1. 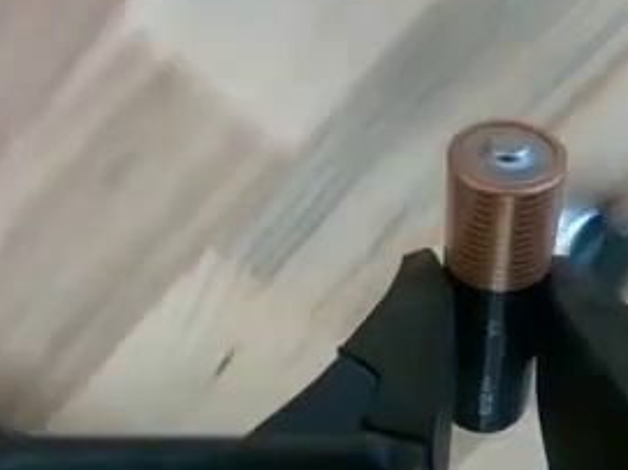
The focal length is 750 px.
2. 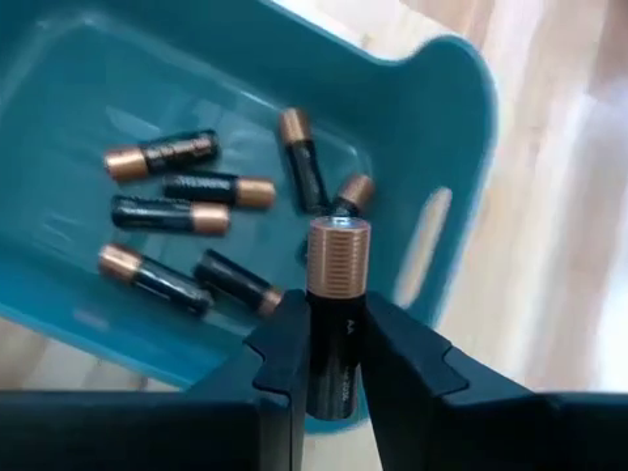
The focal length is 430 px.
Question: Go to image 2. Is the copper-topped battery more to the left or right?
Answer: left

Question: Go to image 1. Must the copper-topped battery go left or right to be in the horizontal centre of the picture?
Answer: left

